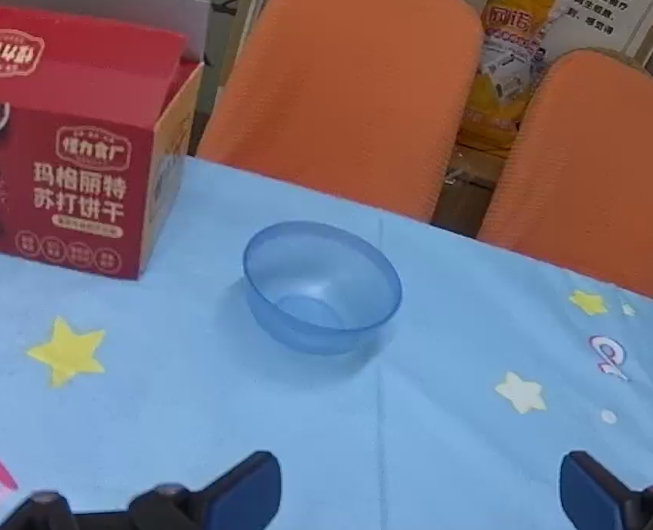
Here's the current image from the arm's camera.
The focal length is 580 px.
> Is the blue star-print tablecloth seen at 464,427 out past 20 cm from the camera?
Yep.
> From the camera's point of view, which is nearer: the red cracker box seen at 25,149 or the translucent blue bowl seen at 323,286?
The red cracker box.
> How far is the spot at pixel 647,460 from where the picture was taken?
Approximately 34.6 cm.
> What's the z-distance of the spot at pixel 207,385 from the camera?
Approximately 31.4 cm.
